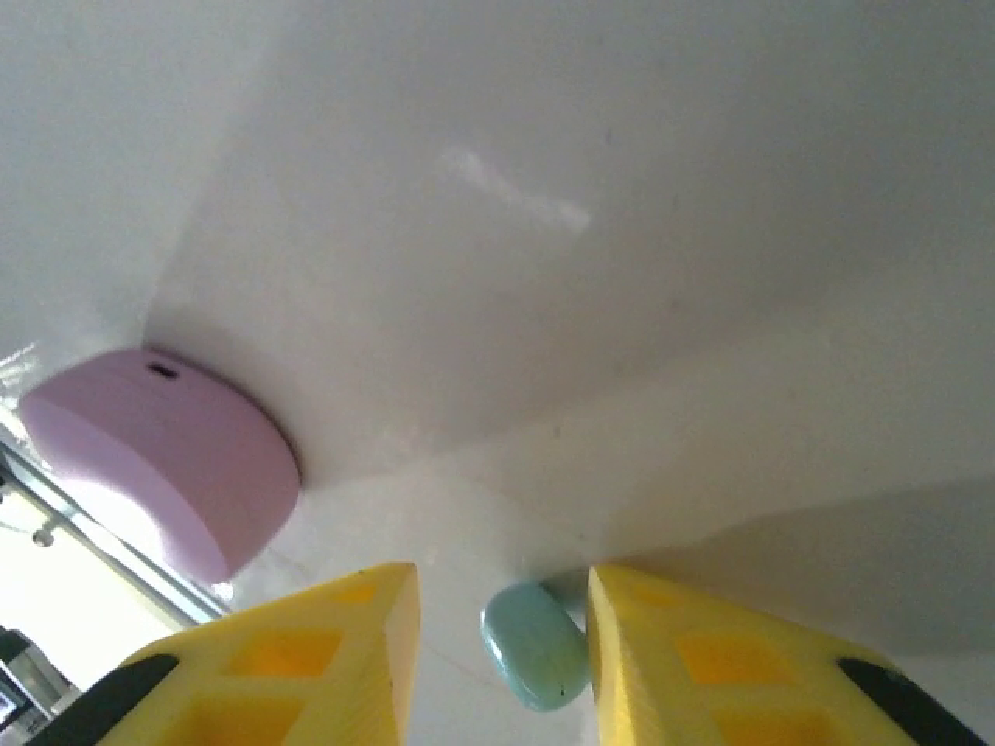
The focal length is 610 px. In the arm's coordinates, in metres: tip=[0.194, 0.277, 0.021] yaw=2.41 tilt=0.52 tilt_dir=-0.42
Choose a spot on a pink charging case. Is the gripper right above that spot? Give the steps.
Pink charging case: at (157, 446)
Where the gripper would land: (532, 544)
Error right in the picture ≈ -0.064 m
Error up in the picture ≈ 0.010 m
Picture right, in the arm's axes = (cos(yaw), sin(yaw)) = (cos(2.41), sin(2.41)) = (-0.744, 0.668)
Picture up, in the arm's axes = (-sin(yaw), cos(yaw)) = (-0.668, -0.744)
Move = error right × picture right + error up × picture up = -0.064 × (-0.744, 0.668) + 0.010 × (-0.668, -0.744) = (0.041, -0.050) m
New position = tip + move = (0.194, 0.277) + (0.041, -0.050) = (0.235, 0.227) m
Distance to move = √(0.041² + (-0.050)²) = 0.065 m
Lined up (within 0.02 m)? 0.065 ≥ 0.02, so no
